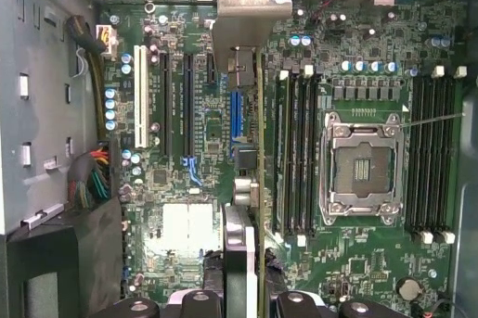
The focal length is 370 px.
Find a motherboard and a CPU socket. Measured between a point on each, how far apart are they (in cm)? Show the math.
Motherboard: at (364, 88), depth ≈ 32.2 cm
CPU socket: at (361, 155), depth ≈ 32.9 cm
Offset across the image ≈ 5.9 cm
Depth offset = 32.9 − 32.2 = 0.7 cm
Straight-line distance = √(offset across the image² + depth offset²) = √(5.9² + 0.7²) = 5.9 cm
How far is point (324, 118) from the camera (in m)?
0.326
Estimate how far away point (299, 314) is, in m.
0.096
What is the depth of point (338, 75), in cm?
32.4
